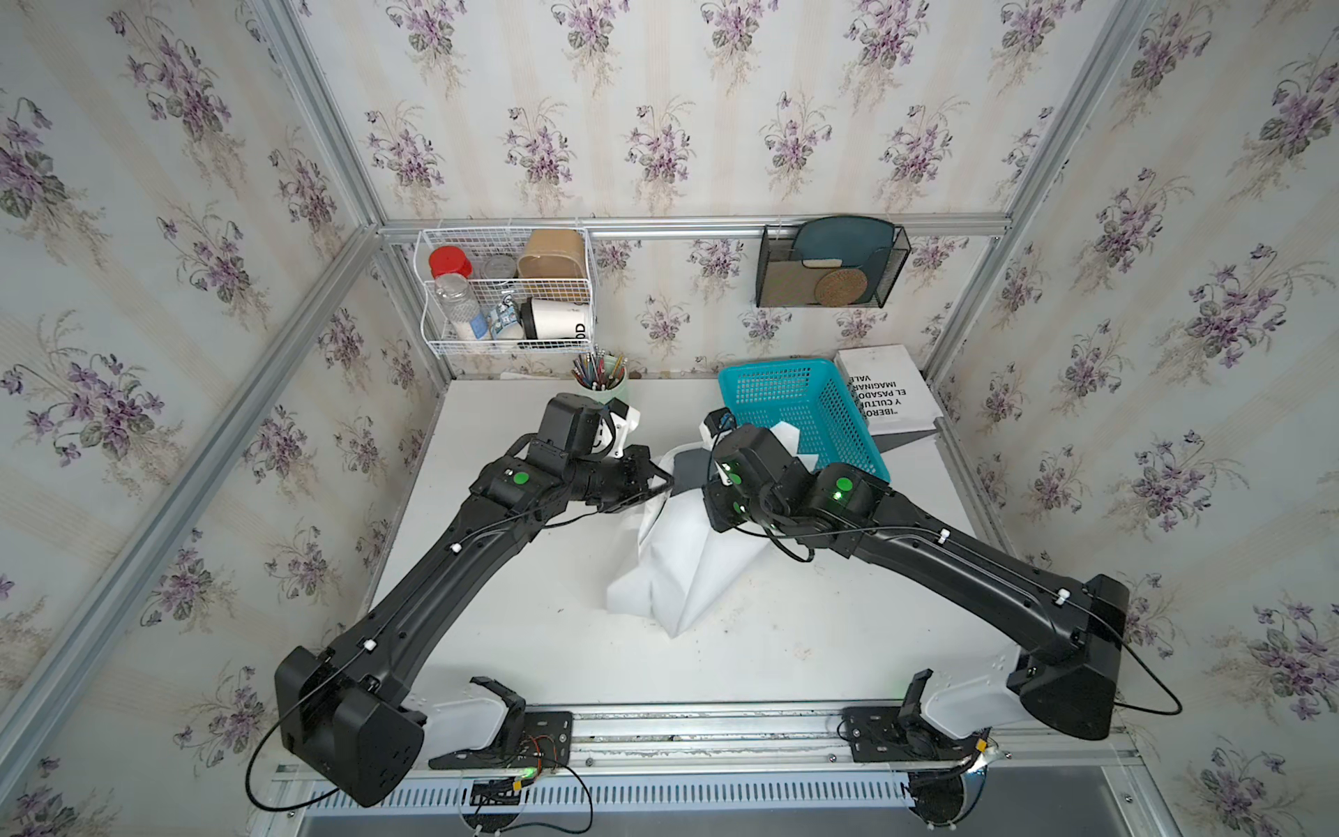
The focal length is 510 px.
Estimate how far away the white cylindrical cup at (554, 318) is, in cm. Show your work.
Physical span: about 12.8 cm
Endpoints: (518, 318), (589, 318)
Span in the image = 589 - 518 = 71 px
Depth = focal length * physical span / span in the image = 510 * 12.8 / 71 = 91.9 cm
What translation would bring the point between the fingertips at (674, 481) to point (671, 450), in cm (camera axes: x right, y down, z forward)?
-0.3, -4.4, 1.6
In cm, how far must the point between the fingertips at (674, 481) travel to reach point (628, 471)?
10.1
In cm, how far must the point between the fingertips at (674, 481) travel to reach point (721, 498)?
10.7
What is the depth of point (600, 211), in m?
0.978
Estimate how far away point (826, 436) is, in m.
1.107
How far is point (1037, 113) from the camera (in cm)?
84.5
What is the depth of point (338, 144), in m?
0.832
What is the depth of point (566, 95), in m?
0.824
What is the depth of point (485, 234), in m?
0.945
